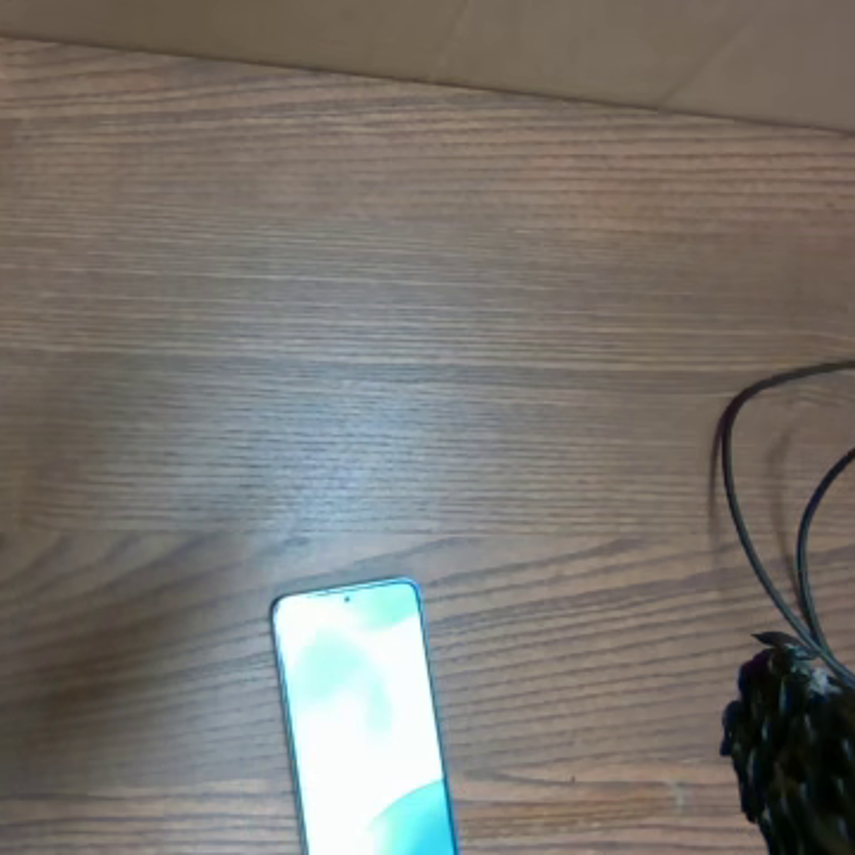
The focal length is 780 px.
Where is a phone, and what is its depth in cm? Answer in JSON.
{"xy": [350, 630], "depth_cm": 38.6}
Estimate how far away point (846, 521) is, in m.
0.454
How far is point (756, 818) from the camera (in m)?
0.090
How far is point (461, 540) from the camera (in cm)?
41.1
